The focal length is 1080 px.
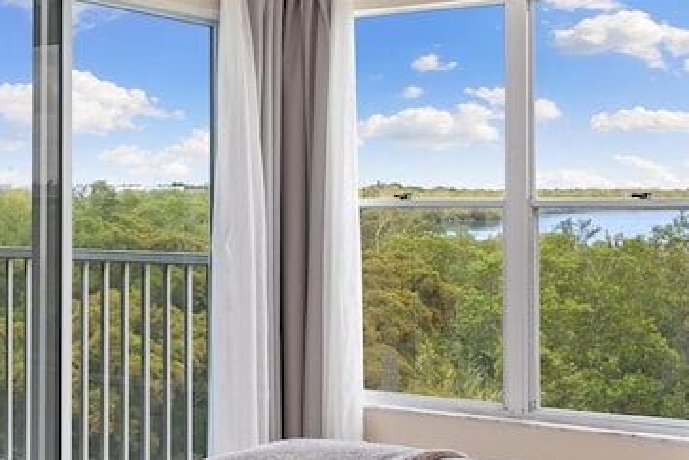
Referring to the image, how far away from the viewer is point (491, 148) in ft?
14.3

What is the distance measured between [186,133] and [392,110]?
89 cm

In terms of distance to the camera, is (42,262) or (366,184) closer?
(42,262)

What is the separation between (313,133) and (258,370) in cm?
102

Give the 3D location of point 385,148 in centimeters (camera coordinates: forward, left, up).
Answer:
(462, -17, 35)

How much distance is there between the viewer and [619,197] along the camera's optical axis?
4.10 meters

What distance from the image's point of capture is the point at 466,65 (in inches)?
174

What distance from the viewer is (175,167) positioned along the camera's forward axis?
432 cm

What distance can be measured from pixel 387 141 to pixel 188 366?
1.26m

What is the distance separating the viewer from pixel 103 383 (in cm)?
402

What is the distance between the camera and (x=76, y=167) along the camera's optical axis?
12.7 feet

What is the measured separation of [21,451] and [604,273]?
2220 mm

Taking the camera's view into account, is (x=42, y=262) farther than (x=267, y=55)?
No

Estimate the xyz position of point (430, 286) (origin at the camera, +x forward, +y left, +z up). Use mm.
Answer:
(4515, -358, -236)

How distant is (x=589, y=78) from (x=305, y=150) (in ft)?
3.99

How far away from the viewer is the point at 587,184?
164 inches

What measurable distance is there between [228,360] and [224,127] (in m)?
0.94

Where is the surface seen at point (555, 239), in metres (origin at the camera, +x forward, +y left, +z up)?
(4.25, -0.82, -0.04)

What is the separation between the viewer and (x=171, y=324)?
432cm

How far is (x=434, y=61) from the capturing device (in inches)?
177
